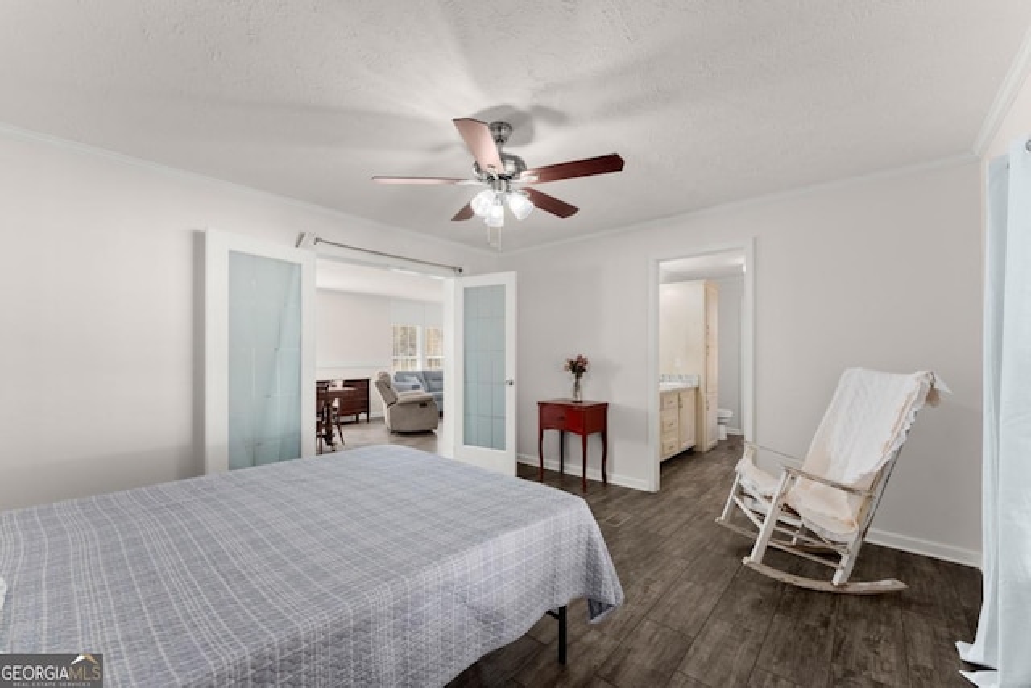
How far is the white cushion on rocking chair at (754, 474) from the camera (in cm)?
259.5
